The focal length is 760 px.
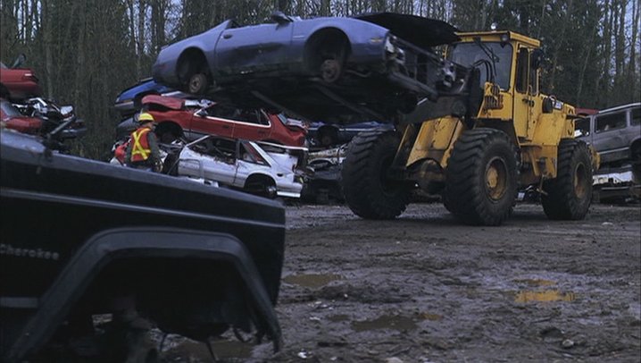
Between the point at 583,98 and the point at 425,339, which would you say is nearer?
the point at 425,339

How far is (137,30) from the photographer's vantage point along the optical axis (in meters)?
22.0

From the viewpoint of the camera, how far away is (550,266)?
7.59m

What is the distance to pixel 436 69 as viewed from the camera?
9625 millimetres

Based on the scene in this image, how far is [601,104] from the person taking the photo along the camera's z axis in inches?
1253

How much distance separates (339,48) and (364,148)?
3.48m

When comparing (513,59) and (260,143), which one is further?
(260,143)

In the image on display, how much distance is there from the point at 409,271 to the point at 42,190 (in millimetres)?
5197

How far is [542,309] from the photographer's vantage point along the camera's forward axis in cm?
568

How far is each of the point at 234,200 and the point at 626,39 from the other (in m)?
32.5

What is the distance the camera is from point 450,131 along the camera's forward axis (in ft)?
36.7

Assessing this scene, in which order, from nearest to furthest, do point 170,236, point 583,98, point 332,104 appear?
point 170,236 → point 332,104 → point 583,98

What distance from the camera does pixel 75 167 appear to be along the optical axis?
102 inches

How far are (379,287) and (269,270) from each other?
313 cm

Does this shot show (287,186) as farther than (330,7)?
No

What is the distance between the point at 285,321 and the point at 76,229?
2898mm

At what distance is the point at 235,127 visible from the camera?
16.9m

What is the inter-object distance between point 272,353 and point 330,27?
4501 mm

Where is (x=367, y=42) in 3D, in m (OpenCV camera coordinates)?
(0.50, -1.49, 8.11)

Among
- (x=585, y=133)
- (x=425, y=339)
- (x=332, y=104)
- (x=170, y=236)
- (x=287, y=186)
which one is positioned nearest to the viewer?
(x=170, y=236)

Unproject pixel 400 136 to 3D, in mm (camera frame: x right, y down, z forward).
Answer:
(1255, -708, 11875)

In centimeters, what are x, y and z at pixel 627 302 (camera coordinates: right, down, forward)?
(238, 94, 588)

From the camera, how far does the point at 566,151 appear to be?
1297 cm
